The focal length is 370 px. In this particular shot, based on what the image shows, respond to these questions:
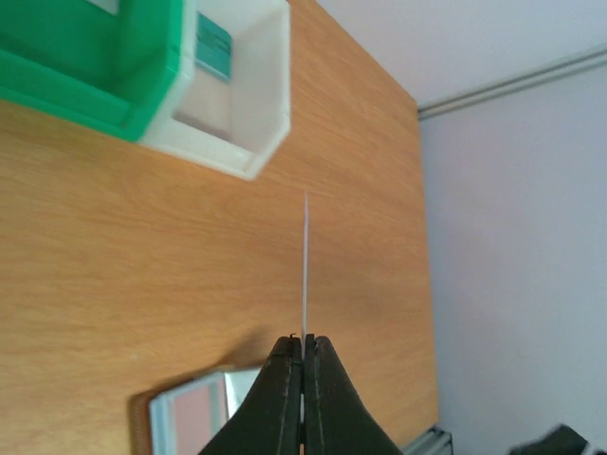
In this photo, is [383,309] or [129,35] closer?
[129,35]

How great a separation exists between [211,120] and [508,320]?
677 millimetres

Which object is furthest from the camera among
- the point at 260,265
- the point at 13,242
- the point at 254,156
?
the point at 260,265

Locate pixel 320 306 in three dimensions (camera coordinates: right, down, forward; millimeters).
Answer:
(25, 106, 483)

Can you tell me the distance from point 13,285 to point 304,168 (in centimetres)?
34.3

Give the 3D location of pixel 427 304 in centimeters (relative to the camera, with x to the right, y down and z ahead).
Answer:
(26.3, 16.6, 76.9)

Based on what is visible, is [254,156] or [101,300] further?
[254,156]

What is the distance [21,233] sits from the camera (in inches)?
9.54

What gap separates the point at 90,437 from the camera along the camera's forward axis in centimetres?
25.8

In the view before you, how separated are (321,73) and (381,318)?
398 millimetres

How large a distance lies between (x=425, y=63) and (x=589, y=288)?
1.705 feet

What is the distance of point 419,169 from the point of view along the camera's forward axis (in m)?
0.835

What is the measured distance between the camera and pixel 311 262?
48.0cm

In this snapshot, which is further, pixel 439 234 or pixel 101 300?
pixel 439 234

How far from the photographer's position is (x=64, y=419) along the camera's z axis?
24.8 centimetres

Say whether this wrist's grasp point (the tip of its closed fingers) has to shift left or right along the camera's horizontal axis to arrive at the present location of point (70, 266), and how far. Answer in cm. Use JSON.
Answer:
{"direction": "left", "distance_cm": 16.5}

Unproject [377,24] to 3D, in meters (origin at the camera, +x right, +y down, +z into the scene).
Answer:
(0.132, -0.346, 0.636)

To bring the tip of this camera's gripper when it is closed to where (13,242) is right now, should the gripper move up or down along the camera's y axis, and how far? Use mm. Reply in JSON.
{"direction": "up", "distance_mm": 23}

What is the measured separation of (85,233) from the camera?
0.897 ft

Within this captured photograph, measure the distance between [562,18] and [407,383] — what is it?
2.208 feet

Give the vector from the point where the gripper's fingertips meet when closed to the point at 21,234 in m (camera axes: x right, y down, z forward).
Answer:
(-0.185, -0.027, 0.147)

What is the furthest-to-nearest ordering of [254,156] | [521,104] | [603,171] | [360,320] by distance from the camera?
[521,104] > [603,171] > [360,320] > [254,156]

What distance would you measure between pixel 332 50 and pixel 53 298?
52.5 centimetres

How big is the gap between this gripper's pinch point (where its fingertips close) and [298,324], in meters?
0.360

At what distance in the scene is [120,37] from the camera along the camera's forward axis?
30.5 centimetres

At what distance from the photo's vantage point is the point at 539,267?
0.706 metres

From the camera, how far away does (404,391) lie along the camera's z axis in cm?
63.8
